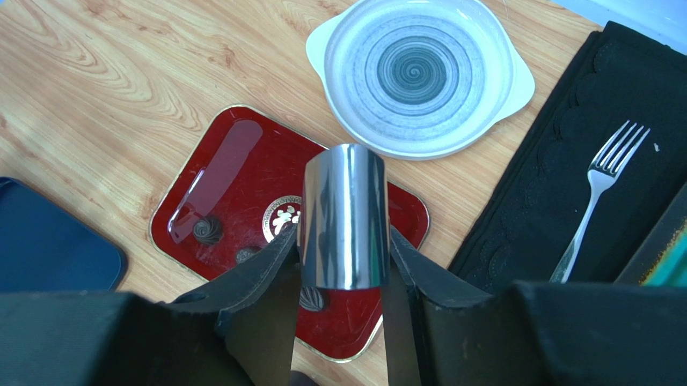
### If this photo were flipped top-to-bottom, on which side of centre would the fork at x=612, y=158 be: right or left?
Right

### If the gripper must move away from the fork at x=612, y=158, should it shift right or left in this view?
Left

